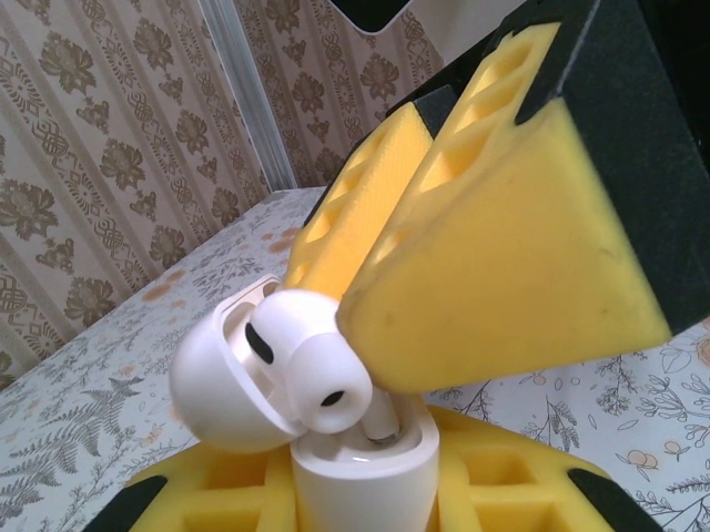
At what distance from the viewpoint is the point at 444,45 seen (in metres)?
0.132

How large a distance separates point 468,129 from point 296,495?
58mm

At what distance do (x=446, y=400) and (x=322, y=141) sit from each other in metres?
0.612

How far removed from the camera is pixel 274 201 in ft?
2.616

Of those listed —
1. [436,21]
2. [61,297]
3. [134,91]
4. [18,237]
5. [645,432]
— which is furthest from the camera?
[134,91]

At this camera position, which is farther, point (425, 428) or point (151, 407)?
point (151, 407)

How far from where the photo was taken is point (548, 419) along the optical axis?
0.271m

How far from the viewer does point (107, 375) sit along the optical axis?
1.471 ft

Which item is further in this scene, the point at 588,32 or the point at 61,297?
the point at 61,297

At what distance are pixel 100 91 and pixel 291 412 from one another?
675mm

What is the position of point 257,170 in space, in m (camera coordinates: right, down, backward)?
(-0.197, -0.189, -0.844)

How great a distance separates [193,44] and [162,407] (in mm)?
600

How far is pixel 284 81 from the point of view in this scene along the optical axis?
2.530 ft

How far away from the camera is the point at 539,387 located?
0.295m

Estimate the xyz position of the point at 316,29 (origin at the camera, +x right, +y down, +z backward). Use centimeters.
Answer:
(-6.8, -38.3, -69.2)

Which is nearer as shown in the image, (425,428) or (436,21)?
(425,428)

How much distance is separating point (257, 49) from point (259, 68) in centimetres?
3.2

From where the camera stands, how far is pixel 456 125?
69mm

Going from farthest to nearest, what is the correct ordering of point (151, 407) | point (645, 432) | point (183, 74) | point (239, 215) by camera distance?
1. point (239, 215)
2. point (183, 74)
3. point (151, 407)
4. point (645, 432)

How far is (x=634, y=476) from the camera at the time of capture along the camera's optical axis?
0.753 ft

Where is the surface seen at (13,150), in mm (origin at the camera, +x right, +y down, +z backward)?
(-399, -135, -494)

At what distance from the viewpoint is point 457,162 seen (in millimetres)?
64

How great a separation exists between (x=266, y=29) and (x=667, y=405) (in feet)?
2.496
